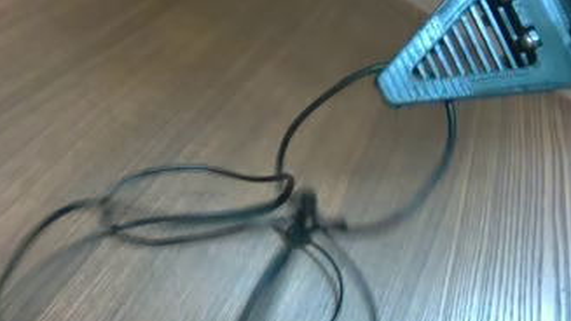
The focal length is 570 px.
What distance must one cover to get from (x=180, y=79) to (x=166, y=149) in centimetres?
9.5

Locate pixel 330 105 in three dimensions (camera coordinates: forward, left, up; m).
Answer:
(0.626, -0.050, 0.060)

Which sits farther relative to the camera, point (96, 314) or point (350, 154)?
point (350, 154)

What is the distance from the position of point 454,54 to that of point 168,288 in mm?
271

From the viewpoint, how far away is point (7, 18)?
0.520 meters

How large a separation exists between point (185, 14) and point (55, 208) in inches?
11.63

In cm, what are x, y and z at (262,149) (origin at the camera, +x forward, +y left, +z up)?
(54.0, 2.2, 1.1)

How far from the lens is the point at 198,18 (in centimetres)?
63.3

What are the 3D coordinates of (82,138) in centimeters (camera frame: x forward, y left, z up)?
(46.6, 16.6, 1.8)

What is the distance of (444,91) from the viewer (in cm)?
23.8

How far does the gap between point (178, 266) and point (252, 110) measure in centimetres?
20.0

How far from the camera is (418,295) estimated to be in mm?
496

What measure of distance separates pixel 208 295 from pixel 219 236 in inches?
2.16

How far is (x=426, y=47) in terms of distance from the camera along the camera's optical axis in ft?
0.782

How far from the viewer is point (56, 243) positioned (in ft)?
1.310

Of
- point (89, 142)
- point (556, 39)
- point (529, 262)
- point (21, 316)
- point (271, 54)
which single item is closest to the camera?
point (556, 39)

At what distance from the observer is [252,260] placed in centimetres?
45.4

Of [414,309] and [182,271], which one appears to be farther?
[414,309]

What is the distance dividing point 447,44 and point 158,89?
0.355 m

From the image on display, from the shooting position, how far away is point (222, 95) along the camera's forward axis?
0.567 metres

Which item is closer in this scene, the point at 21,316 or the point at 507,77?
the point at 507,77

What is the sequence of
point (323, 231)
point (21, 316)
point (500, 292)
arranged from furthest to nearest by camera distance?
point (500, 292), point (323, 231), point (21, 316)

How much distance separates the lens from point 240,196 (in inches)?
19.39
